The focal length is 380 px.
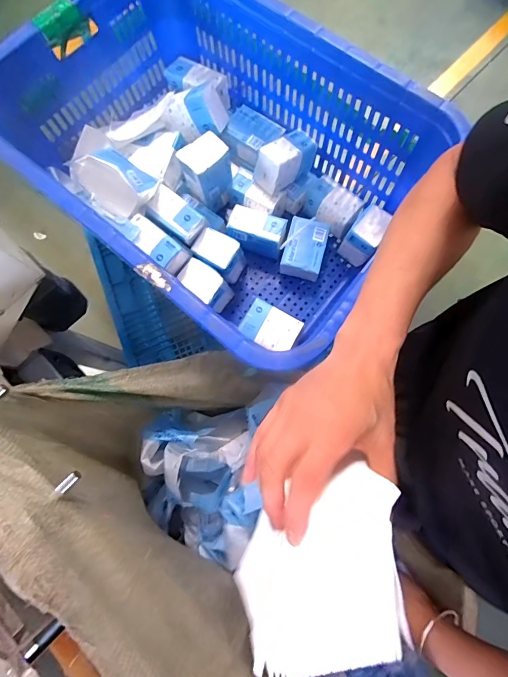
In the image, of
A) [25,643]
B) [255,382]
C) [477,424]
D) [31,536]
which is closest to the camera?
[477,424]

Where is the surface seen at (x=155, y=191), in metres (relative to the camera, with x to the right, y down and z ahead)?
(-0.193, -0.293, 0.745)

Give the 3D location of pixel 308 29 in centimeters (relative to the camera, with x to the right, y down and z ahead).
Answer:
(9.0, -50.6, 58.5)

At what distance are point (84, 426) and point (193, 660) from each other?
30.4cm

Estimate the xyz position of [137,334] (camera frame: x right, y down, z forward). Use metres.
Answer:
(-0.261, -0.012, 0.879)

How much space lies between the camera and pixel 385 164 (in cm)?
69.9

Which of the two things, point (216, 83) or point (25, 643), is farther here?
point (216, 83)

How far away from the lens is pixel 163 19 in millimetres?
734

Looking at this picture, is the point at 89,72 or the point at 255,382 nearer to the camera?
the point at 255,382

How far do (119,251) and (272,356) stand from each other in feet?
0.841

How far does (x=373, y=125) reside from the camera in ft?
2.111

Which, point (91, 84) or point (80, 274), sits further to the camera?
point (80, 274)

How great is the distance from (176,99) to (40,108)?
0.827ft

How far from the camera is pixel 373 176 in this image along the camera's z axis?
75.0 centimetres

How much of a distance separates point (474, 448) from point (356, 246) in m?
0.634

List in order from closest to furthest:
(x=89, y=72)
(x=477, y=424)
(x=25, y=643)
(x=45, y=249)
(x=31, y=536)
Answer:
(x=477, y=424), (x=31, y=536), (x=25, y=643), (x=89, y=72), (x=45, y=249)

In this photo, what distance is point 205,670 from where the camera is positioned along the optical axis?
402 mm

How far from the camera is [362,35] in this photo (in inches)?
59.84

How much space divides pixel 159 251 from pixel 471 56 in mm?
1683

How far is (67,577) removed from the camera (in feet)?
1.228

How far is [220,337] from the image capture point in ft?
1.613

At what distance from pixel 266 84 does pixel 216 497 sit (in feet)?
2.569

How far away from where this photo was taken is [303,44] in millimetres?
613
